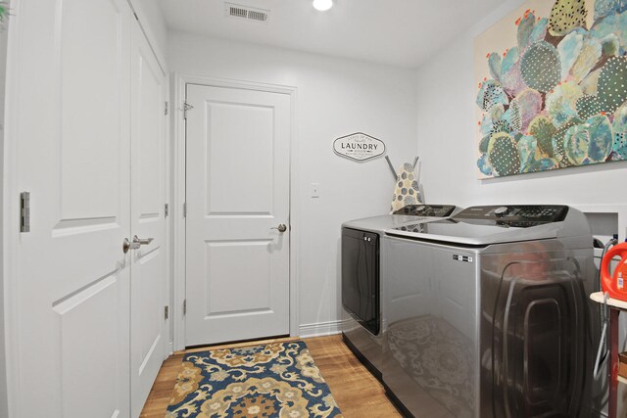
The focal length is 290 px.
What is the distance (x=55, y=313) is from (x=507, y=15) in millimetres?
2667

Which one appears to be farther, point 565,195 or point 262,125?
point 262,125

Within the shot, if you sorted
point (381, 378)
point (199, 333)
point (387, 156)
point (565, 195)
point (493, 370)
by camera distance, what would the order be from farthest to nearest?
point (387, 156) > point (199, 333) > point (381, 378) > point (565, 195) > point (493, 370)

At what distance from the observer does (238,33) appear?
223 cm

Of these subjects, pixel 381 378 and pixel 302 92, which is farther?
pixel 302 92

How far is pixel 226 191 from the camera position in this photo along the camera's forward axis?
231cm

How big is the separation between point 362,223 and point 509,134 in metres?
1.09

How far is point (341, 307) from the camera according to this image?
2.56m

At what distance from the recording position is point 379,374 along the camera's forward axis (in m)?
1.86

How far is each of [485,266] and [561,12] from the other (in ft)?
4.77

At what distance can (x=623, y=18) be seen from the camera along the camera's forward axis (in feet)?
4.16

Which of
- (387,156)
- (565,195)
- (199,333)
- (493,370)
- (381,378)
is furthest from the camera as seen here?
(387,156)

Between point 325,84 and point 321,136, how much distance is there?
1.50ft

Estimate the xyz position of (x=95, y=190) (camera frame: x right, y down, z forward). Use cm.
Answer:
(-78, -7, 104)

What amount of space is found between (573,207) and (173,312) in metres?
2.59

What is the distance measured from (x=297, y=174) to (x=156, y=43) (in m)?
1.29

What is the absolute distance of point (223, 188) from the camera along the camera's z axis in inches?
90.7

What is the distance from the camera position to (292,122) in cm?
245

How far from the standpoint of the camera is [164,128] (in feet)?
6.73

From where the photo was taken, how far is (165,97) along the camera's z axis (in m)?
2.08

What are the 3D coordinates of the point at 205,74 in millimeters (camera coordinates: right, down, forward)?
(-838, -1039, 2260)

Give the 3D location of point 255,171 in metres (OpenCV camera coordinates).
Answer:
(-0.47, -0.30, 2.37)

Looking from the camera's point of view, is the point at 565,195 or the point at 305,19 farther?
the point at 305,19
